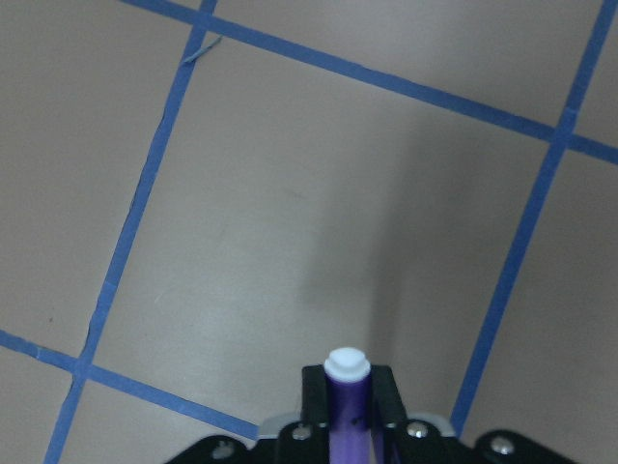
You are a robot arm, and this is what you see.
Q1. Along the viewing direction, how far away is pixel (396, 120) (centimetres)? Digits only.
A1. 28.4

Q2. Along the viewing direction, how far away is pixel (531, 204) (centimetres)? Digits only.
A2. 27.9

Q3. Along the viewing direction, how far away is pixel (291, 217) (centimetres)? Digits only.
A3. 28.8

